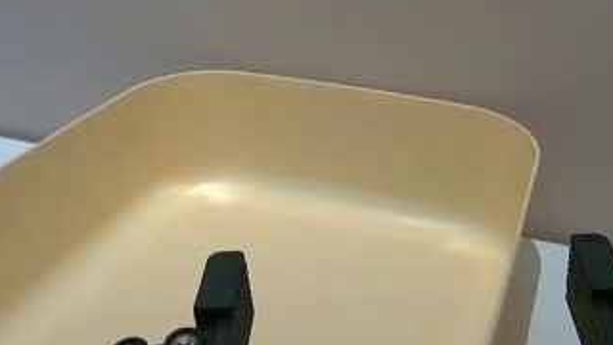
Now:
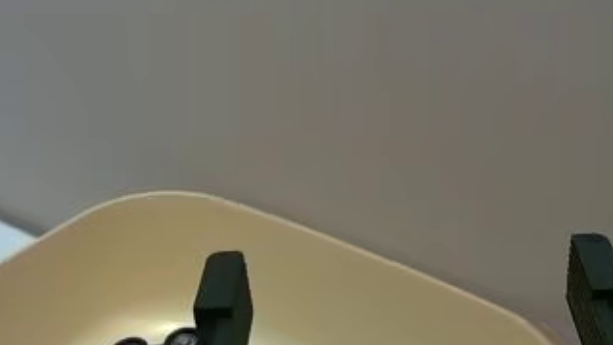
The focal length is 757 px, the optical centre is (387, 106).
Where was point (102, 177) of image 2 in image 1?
[129, 82]
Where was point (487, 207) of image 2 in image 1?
[449, 24]
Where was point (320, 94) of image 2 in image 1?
out of view
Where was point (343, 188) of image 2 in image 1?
[336, 38]
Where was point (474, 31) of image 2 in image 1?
out of view
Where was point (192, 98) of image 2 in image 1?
out of view
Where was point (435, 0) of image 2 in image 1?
out of view
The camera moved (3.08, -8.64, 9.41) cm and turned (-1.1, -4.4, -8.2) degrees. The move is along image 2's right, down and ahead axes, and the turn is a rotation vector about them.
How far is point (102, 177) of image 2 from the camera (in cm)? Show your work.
In image 1: (129, 82)
Lens distortion: small
Corrected for the turn = (129, 82) rotated by (1.1, 4.4, 8.2) degrees = (199, 36)
Shift in y = 36 − 177 = -141 px
Pixels from centre = 36 − 106 = -70 px
Depth = (focal length × move down − pixels from centre × move ahead) ÷ shift = (757 × (-8.64) − (-70) × 9.41) ÷ (-141) = (-6540.48 − (-658.7)) ÷ (-141) = -5881.78 ÷ (-141) = 41.7 cm
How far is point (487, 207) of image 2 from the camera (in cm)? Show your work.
In image 1: (449, 24)
Lens distortion: small
Corrected for the turn = (449, 24) rotated by (1.1, 4.4, 8.2) degrees = (520, 22)
Shift in y = 22 − 207 = -185 px
Pixels from centre = 22 − 106 = -84 px
Depth = (focal length × move down − pixels from centre × move ahead) ÷ shift = (757 × (-8.64) − (-84) × 9.41) ÷ (-185) = (-6540.48 − (-790.44)) ÷ (-185) = -5750.04 ÷ (-185) = 31.1 cm
